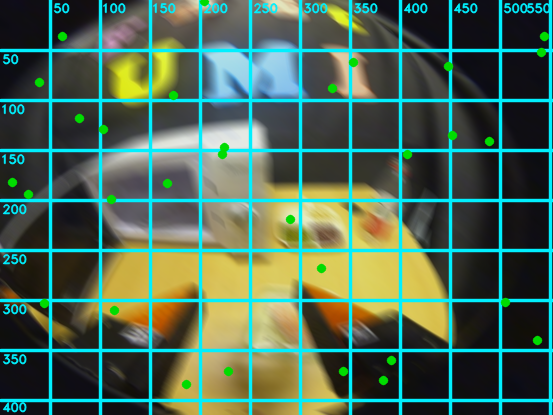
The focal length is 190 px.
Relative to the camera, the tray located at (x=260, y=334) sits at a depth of 8.7 inches.
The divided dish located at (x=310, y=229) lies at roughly 16.7 inches from the camera.
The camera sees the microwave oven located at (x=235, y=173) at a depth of 9.3 inches.
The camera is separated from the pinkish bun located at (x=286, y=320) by 9.6 inches.
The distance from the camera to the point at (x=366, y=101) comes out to 20.3 inches.
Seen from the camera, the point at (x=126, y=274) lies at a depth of 11.1 inches.
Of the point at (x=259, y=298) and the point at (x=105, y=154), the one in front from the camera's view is the point at (x=259, y=298).
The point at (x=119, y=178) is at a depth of 14.9 inches.
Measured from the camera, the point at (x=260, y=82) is 18.6 inches away.
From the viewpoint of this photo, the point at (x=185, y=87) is 17.2 inches away.
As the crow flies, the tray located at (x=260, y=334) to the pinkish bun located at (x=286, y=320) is 1.9 inches.
